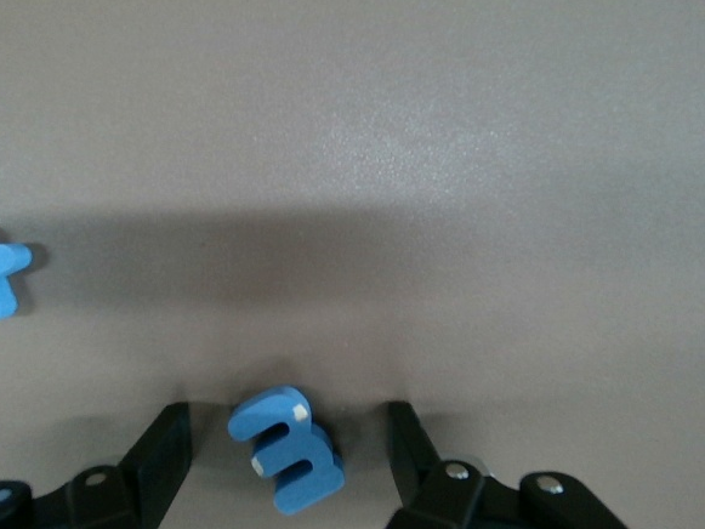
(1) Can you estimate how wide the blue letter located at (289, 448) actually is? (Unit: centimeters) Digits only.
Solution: 2.4
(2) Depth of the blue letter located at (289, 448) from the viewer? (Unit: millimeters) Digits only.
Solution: 143
